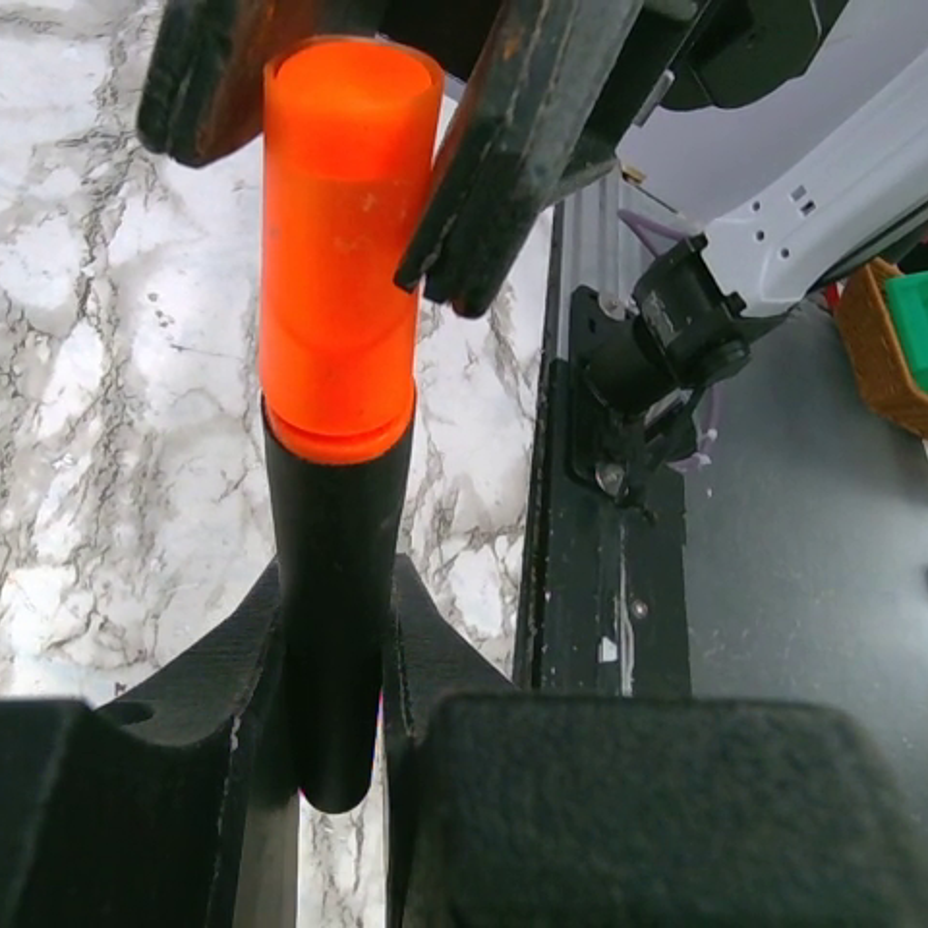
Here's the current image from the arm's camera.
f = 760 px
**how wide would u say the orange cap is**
0.012 m

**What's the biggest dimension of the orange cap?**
0.037 m

